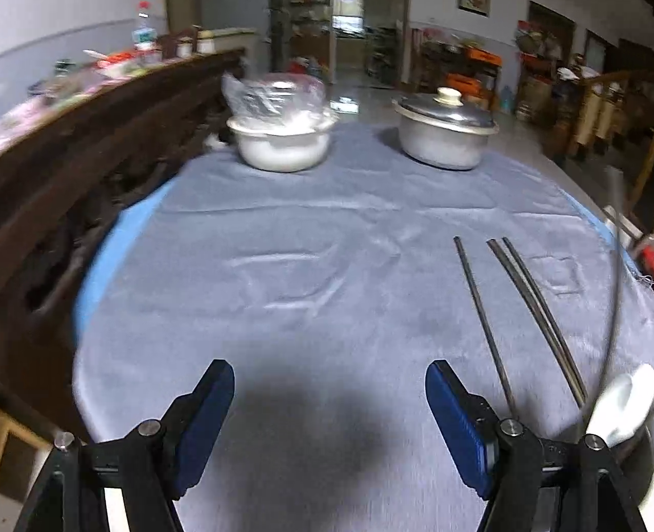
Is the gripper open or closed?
It is open.

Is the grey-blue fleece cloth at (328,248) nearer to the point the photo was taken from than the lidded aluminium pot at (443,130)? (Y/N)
Y.

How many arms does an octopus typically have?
An octopus typically has eight arms.

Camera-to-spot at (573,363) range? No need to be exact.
Approx. 24 cm.

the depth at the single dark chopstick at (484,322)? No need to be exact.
Approx. 28 cm.

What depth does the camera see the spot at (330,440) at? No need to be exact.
Approx. 20 cm.

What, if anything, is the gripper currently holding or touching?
The gripper does not appear to be holding anything.

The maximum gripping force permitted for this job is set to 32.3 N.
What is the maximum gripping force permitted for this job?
The maximum permitted gripping force is 32.3 N.

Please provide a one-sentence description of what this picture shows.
A robot gripper is positioned over a round table covered with a grey-blue cloth, on which there are pots and chopsticks, inside a furnished room.

